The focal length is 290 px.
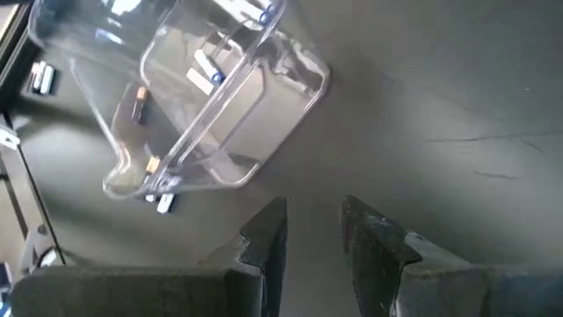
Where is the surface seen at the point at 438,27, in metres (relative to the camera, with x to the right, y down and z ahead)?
(0.111, -0.097, 0.204)

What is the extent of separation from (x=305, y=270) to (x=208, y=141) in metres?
0.124

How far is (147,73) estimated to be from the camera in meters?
0.342

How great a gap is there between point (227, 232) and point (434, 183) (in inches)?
6.82

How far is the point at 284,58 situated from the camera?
0.167m

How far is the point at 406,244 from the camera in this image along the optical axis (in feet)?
0.221

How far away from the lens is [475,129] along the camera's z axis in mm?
184

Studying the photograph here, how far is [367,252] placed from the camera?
0.076 m

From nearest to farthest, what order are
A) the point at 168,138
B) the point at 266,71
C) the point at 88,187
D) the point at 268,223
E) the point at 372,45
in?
the point at 268,223 < the point at 266,71 < the point at 372,45 < the point at 168,138 < the point at 88,187

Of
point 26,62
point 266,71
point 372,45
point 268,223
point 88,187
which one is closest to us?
point 268,223

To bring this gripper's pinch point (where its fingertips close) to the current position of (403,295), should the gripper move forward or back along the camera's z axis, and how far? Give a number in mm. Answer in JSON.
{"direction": "back", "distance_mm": 52}

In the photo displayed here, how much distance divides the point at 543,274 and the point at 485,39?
8.22 inches

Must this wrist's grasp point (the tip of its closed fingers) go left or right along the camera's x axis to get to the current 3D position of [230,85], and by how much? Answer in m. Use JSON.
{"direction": "left", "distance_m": 0.039}

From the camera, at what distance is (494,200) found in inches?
6.83

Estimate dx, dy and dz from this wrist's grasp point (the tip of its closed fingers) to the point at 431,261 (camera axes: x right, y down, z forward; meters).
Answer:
(0.020, 0.002, -0.050)

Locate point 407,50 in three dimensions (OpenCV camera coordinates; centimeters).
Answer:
(9.1, -8.3, 21.1)

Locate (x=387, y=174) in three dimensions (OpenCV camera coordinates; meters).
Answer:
(0.073, 0.009, 0.204)

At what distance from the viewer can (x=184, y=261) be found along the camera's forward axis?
0.275m

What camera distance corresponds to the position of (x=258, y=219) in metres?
0.085

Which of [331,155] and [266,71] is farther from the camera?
[331,155]

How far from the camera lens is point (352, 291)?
20.2 cm

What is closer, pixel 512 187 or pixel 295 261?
pixel 512 187

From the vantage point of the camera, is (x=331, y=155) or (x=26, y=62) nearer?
(x=331, y=155)

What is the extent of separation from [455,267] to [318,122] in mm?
185

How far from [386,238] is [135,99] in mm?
348

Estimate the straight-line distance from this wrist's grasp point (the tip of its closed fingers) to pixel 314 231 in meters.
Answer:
0.118

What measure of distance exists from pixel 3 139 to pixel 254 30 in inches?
19.36
